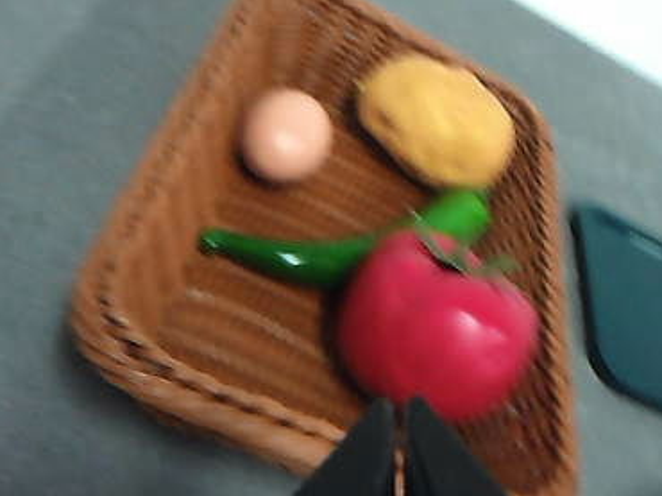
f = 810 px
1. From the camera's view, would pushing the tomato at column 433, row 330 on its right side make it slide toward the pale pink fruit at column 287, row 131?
Yes
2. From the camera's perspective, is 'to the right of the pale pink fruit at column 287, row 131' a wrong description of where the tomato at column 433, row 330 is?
No
